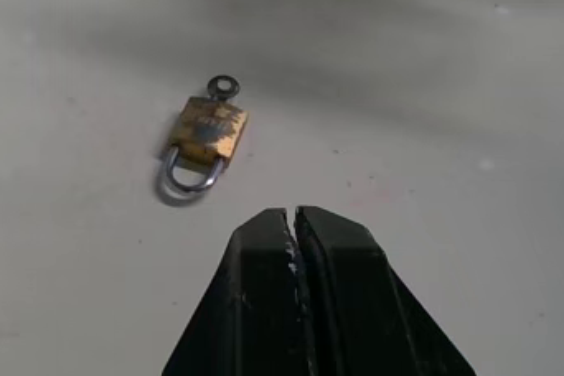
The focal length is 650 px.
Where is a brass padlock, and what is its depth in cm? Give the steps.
Position in the image: (206, 134)
Opposite edges: (177, 120), (235, 149)
Apparent size = √((235 − 177)² + (149 − 120)²) = 65 px
Actual size ≈ 2.3 cm
Depth = focal length × actual size ÷ apparent size = 650 × 2.3 ÷ 65 = 23.0 cm
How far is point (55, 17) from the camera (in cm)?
26.1
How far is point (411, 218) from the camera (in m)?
0.219
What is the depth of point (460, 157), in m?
0.237
